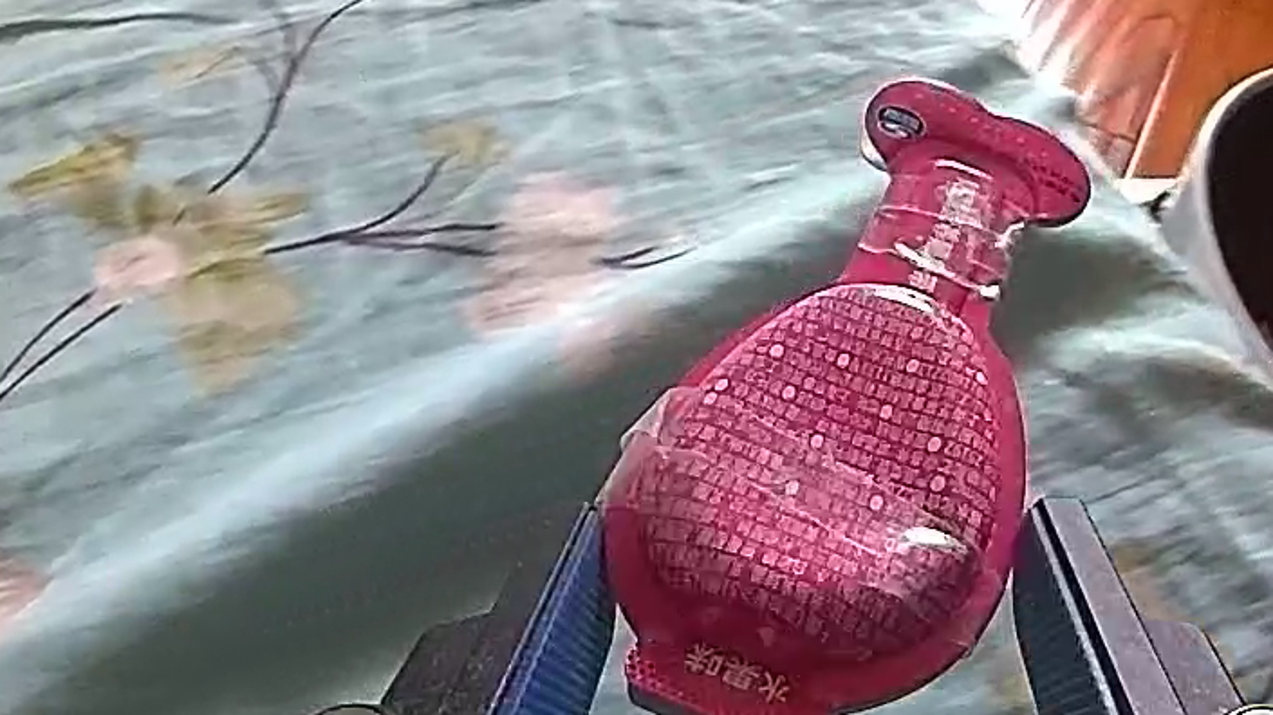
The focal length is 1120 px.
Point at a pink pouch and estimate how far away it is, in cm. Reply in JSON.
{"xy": [813, 504], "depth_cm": 11.4}
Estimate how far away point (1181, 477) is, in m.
0.19
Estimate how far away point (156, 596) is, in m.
0.15
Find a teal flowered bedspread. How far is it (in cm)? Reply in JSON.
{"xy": [111, 291], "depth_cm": 19.5}
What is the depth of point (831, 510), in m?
0.11
